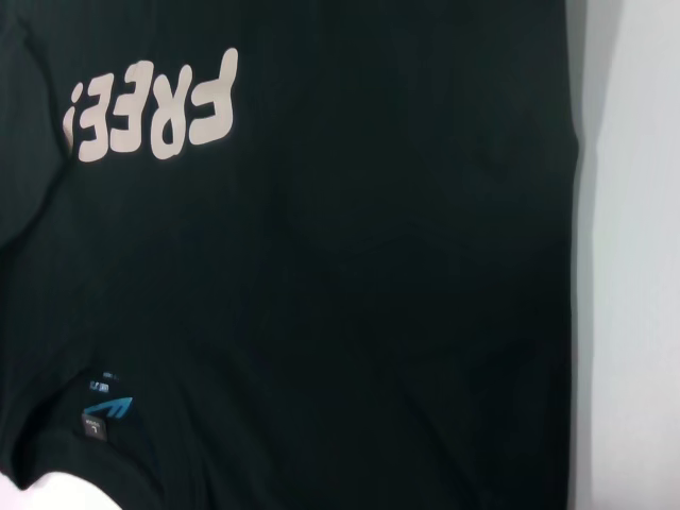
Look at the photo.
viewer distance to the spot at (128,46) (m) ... 0.396
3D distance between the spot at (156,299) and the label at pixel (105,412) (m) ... 0.071
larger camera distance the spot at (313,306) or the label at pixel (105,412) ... label at pixel (105,412)
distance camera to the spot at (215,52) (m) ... 0.336
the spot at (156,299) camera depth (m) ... 0.339
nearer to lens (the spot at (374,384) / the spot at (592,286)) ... spot at (592,286)
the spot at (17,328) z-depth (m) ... 0.435
